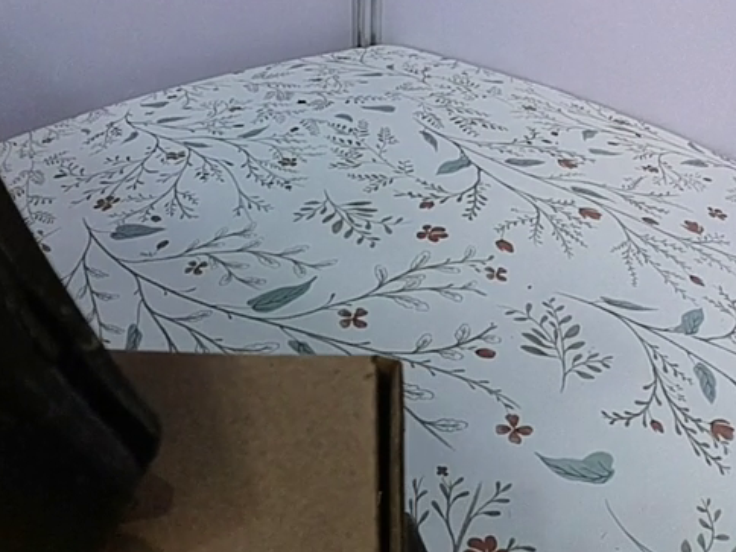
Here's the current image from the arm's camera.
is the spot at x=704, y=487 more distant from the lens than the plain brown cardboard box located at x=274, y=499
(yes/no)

yes

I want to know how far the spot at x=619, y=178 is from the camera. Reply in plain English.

Roughly 34.2 cm.

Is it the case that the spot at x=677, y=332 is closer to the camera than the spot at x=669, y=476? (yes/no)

no

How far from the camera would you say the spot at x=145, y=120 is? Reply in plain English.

The depth is 43.2 cm.

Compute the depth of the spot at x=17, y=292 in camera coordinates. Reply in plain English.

3.3 cm or so.

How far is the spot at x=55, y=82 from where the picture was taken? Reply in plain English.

About 46.8 cm.

